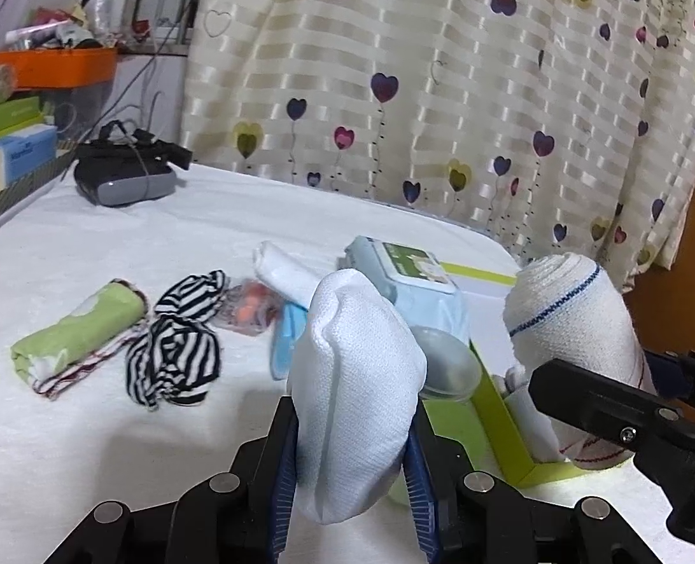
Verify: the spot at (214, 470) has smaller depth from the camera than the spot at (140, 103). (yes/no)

Yes.

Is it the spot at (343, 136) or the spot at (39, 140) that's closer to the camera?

The spot at (39, 140).

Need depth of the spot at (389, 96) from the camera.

75.9 centimetres.

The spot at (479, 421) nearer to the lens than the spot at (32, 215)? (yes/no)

Yes.

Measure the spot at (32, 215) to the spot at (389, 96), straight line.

69.0 centimetres.

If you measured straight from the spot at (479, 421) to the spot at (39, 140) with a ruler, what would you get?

67.5 centimetres.

